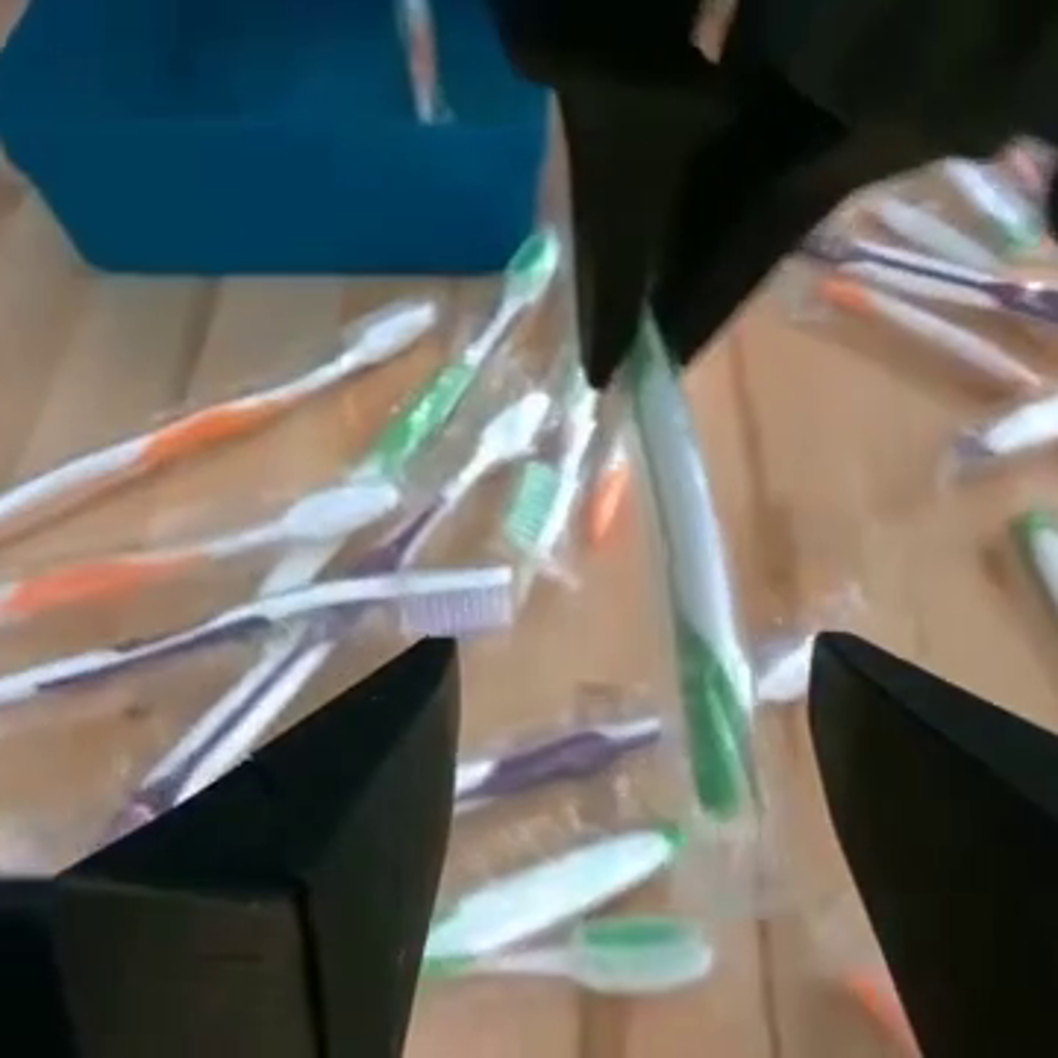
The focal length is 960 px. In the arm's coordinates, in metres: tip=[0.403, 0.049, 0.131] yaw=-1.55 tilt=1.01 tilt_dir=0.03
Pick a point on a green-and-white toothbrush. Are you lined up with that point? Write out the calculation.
Green-and-white toothbrush: pixel (633, 953)
Spot straight below the gripper: (621, 954)
Offset right in the picture ≈ 0.002 m
Offset up in the picture ≈ 0.000 m
Picture right, in the arm's axes = (cos(yaw), sin(yaw)) = (cos(-1.55), sin(-1.55)) = (0.021, -1.000)
Picture up, in the arm's axes = (-sin(yaw), cos(yaw)) = (1.000, 0.021)
Move = offset right × picture right + offset up × picture up = 0.002 × (0.021, -1.000) + 0.000 × (1.000, 0.021) = (0.000, -0.002) m
Goal = tip + move = (0.403, 0.049) + (0.000, -0.002) = (0.403, 0.047) m
Length of the move = √(0.000² + (-0.002)²) = 0.002 m
Lined up (within 0.02 m)? 0.002 < 0.02, so yes
